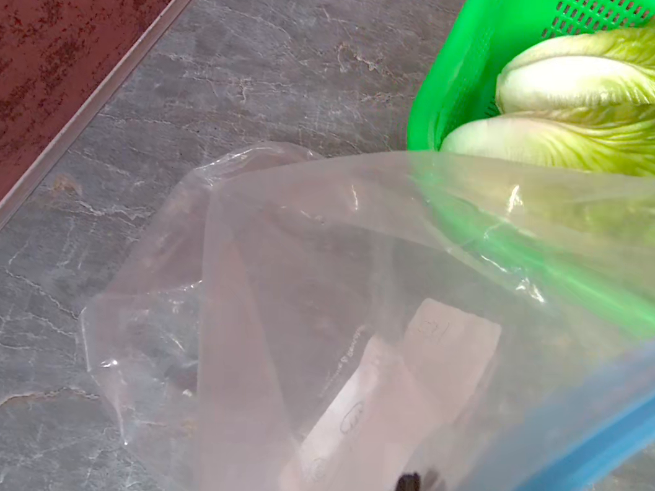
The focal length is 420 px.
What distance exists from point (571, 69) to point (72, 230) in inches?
14.25

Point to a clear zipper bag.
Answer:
(408, 307)

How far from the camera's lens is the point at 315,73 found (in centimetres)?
37.6

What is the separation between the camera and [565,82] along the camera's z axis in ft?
0.88

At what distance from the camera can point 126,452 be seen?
0.29 m

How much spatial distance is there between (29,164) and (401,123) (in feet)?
0.99

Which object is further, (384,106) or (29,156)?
(29,156)

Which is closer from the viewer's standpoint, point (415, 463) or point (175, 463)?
point (415, 463)

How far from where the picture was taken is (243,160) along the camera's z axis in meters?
0.35

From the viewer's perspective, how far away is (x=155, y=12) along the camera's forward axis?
45.0cm

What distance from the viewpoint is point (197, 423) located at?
28.9cm

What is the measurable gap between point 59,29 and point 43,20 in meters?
0.01

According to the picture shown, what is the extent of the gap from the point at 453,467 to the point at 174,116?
340 millimetres

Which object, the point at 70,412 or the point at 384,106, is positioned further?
the point at 384,106

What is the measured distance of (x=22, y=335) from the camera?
0.31m

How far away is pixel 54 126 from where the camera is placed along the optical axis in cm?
40.7

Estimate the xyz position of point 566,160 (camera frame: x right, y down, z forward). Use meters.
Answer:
(0.160, -0.054, 0.255)

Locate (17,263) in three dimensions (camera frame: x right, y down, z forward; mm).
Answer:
(-197, 12, 326)
